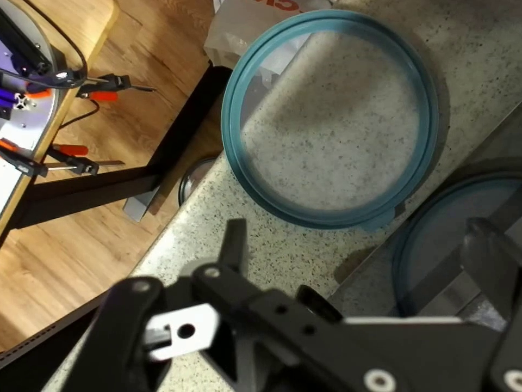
sensor-to-plate at x=332, y=119 distance	492 millimeters
farther from viewpoint the point at x=174, y=105 vs the point at x=449, y=160	the point at x=174, y=105
distance from the plate at x=332, y=119 to the point at x=472, y=139	165 millimeters
